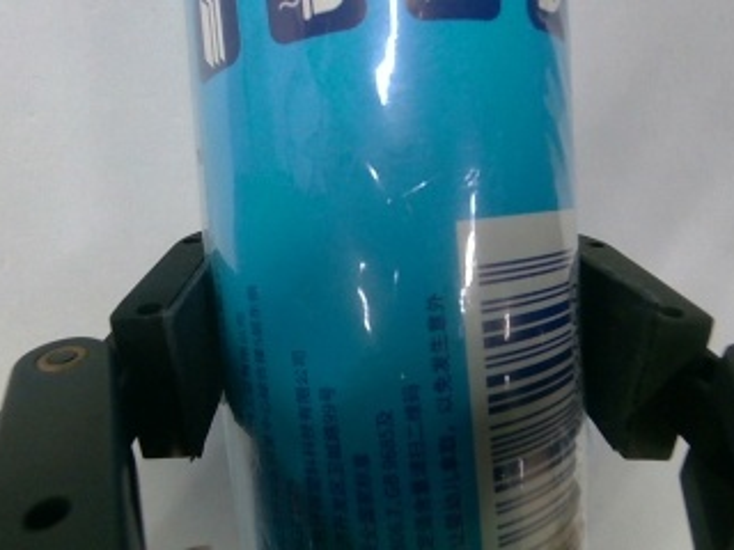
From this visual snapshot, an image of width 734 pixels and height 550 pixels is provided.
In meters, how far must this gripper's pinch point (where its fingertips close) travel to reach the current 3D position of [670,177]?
0.08

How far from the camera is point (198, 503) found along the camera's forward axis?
4.48 inches

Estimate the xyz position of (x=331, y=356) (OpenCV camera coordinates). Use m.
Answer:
(-0.004, 0.009, 0.055)

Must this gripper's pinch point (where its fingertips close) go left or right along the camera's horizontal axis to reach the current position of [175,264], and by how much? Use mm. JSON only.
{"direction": "left", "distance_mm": 34}

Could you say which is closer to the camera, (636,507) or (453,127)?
(453,127)

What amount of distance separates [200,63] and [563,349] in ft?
0.19

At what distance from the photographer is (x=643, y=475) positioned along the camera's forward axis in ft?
0.42

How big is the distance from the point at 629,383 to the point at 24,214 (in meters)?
0.12

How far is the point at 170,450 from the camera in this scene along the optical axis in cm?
7.5

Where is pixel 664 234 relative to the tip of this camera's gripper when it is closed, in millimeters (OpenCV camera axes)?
(71, -5, 15)

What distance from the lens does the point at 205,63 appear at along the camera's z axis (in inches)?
2.38

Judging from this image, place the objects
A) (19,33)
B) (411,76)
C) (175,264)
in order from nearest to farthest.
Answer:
(411,76) → (175,264) → (19,33)

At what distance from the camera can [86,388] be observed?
0.06 m

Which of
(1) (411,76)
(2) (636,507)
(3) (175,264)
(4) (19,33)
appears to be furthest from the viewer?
(2) (636,507)

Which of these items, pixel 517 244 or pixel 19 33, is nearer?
pixel 517 244

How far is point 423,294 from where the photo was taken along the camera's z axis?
0.176ft

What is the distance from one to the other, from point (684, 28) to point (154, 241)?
0.13 m

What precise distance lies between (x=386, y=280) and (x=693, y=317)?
48 mm

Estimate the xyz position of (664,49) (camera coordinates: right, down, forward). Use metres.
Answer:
(0.071, -0.054, 0.120)

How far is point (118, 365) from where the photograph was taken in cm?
7.1

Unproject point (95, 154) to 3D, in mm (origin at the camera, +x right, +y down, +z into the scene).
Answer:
(-59, -26, 106)

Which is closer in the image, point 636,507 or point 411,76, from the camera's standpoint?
point 411,76

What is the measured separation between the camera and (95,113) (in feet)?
0.35

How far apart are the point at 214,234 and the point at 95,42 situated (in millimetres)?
71

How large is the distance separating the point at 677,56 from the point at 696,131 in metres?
0.02

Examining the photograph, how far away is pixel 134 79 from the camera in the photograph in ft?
0.35

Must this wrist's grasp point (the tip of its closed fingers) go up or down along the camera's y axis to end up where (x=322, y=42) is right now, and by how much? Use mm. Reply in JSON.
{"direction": "up", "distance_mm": 20}
